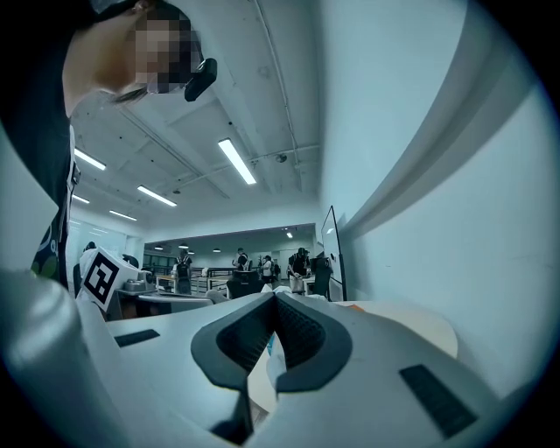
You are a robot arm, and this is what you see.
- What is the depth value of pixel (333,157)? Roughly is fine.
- 1.5 m
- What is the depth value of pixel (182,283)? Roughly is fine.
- 2.8 m
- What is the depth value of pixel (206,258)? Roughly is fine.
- 4.8 m
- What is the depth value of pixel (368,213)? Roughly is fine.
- 1.1 m
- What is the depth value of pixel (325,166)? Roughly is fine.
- 2.0 m
